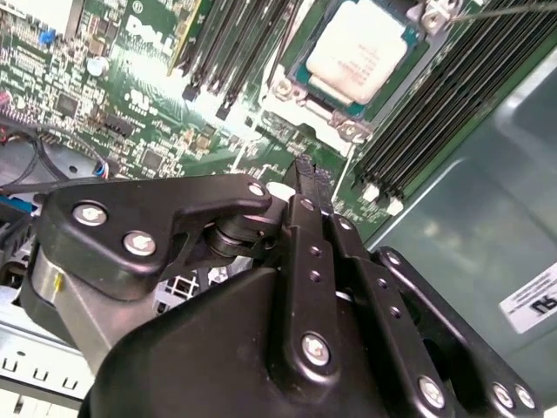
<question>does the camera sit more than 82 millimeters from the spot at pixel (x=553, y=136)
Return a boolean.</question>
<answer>true</answer>
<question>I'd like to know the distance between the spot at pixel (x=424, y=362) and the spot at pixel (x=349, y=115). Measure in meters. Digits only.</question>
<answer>0.159</answer>
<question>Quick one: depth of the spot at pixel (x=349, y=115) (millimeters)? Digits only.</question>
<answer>204</answer>
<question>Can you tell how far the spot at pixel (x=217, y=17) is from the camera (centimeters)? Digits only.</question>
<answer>17.7</answer>
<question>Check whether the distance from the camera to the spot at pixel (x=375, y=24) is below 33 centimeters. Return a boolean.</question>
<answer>true</answer>
